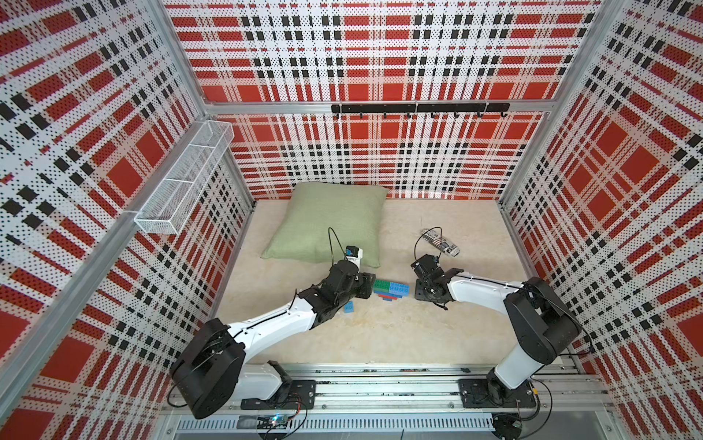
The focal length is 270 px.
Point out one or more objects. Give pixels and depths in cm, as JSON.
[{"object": "aluminium base rail", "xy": [312, 400], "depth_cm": 73.5}, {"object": "white wire mesh basket", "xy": [167, 212], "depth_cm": 69.6}]
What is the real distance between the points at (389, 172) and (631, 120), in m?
0.761
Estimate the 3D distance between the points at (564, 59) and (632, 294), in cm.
70.2
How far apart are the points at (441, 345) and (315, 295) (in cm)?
46.6
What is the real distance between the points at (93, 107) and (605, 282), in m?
1.321
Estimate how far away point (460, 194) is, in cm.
126.9
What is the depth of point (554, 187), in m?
0.954
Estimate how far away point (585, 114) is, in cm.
82.2
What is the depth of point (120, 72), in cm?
62.6
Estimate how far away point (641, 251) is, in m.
0.656
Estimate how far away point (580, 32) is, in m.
0.773
